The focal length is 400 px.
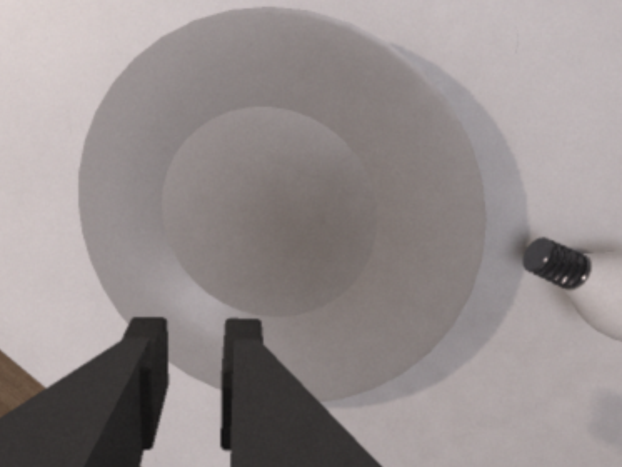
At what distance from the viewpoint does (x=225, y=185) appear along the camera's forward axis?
208 mm

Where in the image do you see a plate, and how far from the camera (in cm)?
(284,197), 20.7 cm

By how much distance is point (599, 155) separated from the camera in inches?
7.60

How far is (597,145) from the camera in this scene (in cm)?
19.1

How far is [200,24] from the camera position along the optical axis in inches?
6.52

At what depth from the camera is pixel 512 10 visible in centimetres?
17.4

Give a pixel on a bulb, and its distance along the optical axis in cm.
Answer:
(617, 291), 18.1 cm

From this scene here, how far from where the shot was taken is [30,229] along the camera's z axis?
234mm

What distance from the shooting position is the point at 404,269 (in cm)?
20.9

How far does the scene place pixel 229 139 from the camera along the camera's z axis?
198 millimetres
